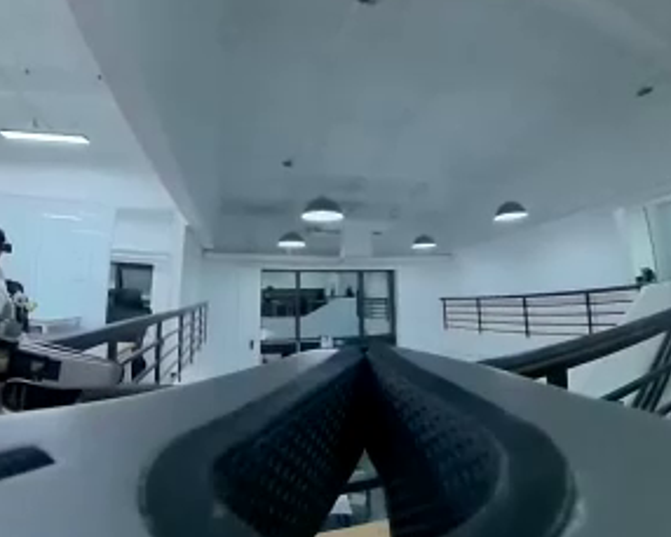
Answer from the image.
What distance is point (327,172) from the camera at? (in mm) around 6030 millimetres
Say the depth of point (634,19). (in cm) around 212.9 centimetres
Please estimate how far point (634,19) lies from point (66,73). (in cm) around 643.4 centimetres
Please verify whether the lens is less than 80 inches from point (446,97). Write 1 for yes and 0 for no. 0
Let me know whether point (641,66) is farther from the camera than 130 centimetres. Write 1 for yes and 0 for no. 1
